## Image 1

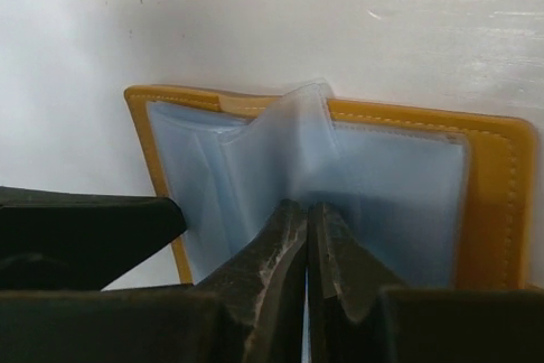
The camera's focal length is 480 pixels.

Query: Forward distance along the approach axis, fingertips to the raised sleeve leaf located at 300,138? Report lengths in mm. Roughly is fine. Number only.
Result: 15
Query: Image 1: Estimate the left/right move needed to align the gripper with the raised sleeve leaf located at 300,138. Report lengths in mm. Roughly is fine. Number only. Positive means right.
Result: -2
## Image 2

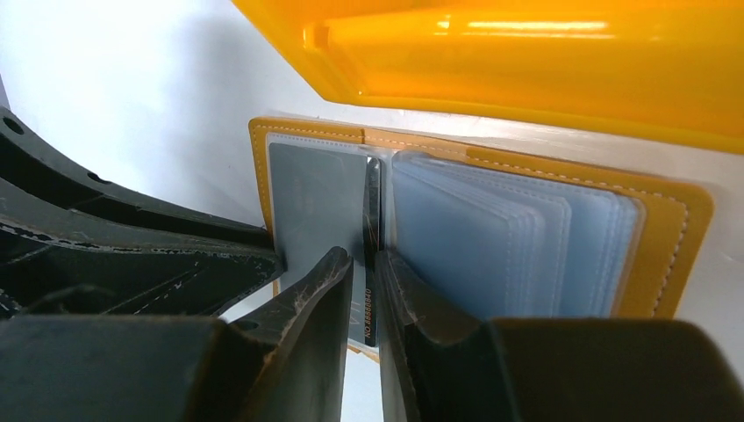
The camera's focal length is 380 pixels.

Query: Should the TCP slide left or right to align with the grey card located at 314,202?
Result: left
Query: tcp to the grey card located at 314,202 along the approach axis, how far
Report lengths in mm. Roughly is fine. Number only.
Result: 23
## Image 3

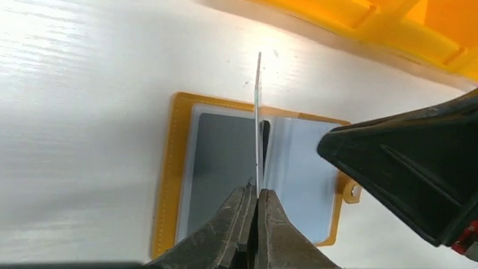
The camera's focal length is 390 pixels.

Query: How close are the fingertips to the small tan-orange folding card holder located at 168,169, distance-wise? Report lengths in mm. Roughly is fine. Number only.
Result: 99
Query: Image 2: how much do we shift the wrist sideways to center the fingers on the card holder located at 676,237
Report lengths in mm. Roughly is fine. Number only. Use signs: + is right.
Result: +80
